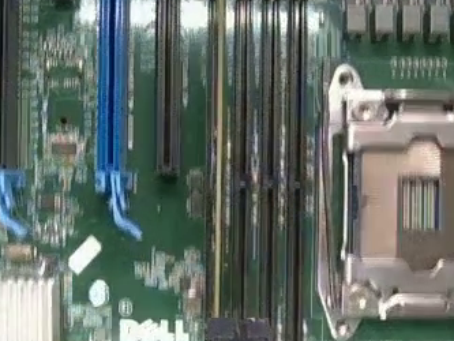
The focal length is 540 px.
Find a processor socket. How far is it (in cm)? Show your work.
Pixel: (416, 233)
Endpoints: (415, 90), (419, 318)
Size in the image = √((419 − 415)² + (318 − 90)²) = 228 px
Real size ≈ 8.5 cm
Depth = focal length × real size / size in the image = 540 × 8.5 / 228 = 20.1 cm
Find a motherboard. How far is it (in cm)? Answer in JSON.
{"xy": [252, 59], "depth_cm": 20.2}
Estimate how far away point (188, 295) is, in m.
0.20
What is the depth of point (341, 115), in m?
0.20
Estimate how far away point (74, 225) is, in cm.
20.4
